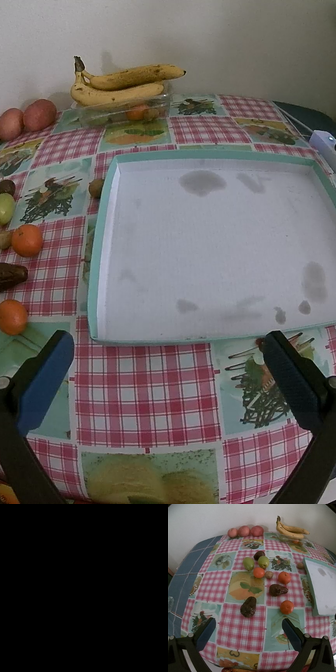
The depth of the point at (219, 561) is 32.3 cm.
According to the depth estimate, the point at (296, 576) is 25.4 cm from the camera.
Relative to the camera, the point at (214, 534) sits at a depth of 47.8 cm.
